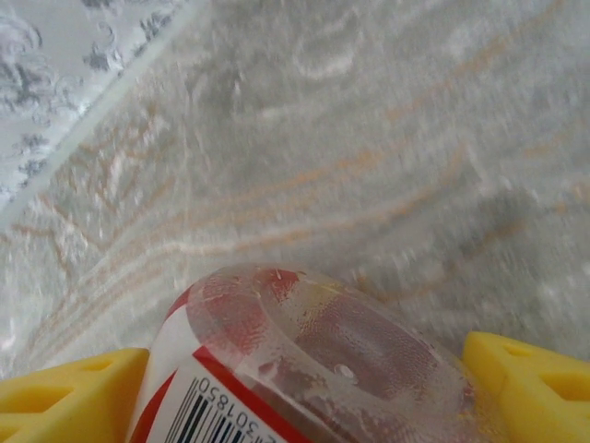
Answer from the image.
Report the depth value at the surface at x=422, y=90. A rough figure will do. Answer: About 107 millimetres
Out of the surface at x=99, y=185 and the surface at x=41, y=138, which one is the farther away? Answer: The surface at x=41, y=138
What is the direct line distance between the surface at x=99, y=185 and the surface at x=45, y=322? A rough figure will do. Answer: About 76 millimetres
